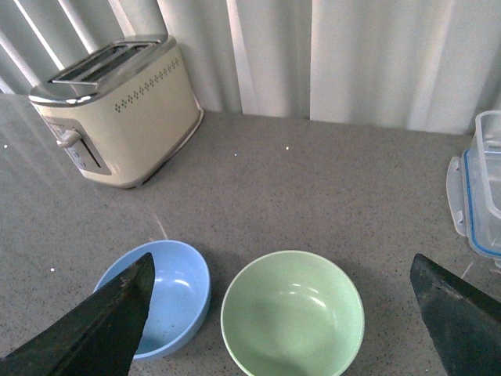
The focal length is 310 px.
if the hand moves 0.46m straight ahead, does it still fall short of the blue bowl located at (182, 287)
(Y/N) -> N.
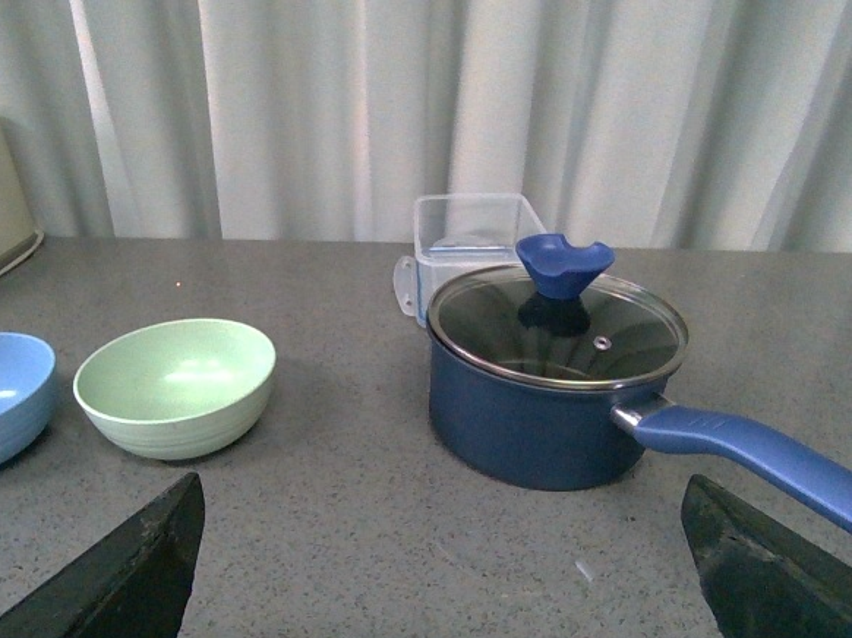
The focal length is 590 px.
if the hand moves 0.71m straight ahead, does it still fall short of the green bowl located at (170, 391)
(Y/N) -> N.
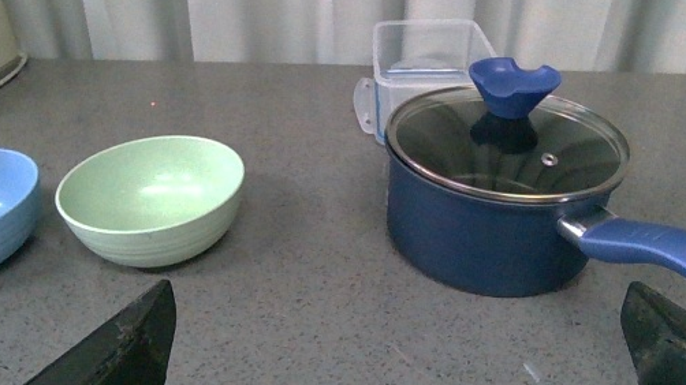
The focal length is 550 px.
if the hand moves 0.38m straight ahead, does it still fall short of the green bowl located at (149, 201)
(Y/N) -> N.
